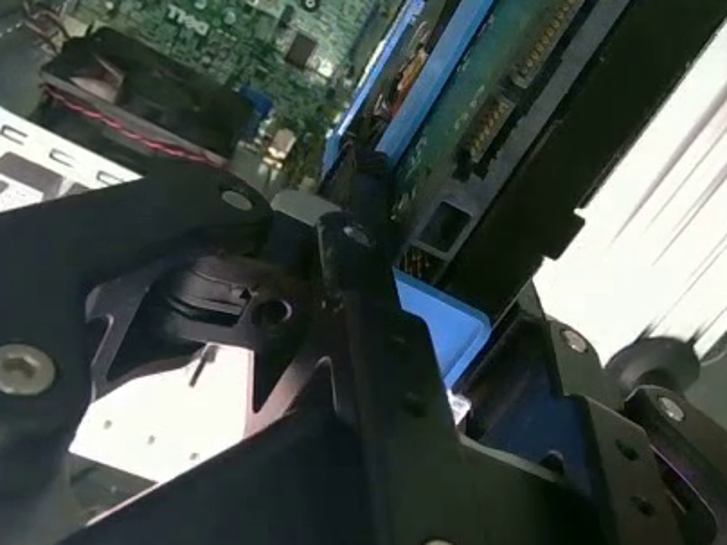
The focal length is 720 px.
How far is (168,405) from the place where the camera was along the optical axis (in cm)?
62.4

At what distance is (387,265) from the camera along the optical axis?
110mm

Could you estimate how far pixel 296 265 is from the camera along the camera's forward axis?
0.117 meters

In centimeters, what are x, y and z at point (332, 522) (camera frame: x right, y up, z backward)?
(-0.3, -2.5, -7.2)

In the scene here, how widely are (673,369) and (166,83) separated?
1.485ft

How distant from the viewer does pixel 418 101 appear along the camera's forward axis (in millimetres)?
150

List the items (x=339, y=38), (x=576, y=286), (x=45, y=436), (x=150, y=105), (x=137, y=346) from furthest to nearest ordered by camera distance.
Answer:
(x=576, y=286), (x=339, y=38), (x=150, y=105), (x=137, y=346), (x=45, y=436)

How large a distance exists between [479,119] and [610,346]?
1.669 feet

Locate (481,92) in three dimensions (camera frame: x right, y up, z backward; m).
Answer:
(0.020, 0.031, -0.123)

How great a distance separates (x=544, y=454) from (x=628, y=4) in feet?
0.222

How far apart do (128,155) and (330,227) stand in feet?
0.791

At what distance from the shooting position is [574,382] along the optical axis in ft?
0.367

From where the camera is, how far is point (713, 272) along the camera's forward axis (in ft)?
1.803

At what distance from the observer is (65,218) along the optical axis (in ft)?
0.294

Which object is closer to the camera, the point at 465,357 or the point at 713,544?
the point at 713,544

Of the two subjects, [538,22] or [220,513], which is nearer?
[220,513]

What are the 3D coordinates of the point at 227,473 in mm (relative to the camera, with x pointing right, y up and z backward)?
(-14, -20, -72)

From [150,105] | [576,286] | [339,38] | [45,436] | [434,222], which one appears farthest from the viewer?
[576,286]

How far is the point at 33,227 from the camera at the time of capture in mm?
86

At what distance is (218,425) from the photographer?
636 mm

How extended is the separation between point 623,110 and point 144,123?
0.260m

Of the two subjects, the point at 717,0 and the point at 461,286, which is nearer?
the point at 717,0

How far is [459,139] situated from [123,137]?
0.244m
